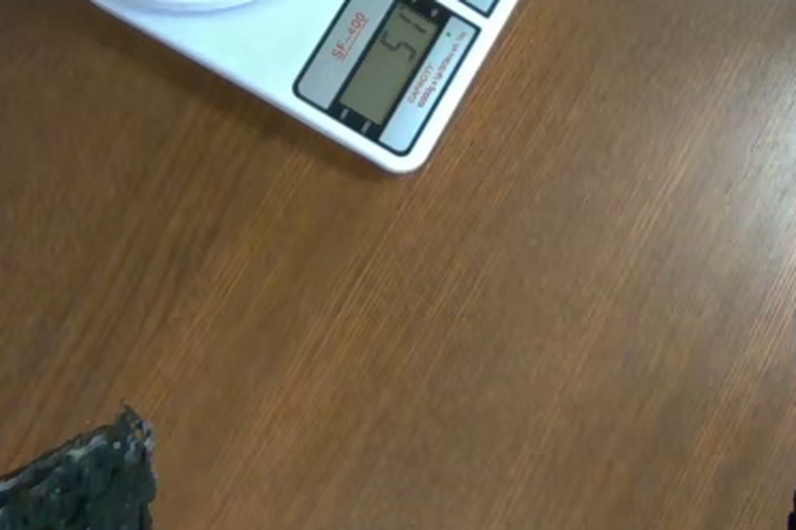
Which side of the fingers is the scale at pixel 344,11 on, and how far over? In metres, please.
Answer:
0.060m left
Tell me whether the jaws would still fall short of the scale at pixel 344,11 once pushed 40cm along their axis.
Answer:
no
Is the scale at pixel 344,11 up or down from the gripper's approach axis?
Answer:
up
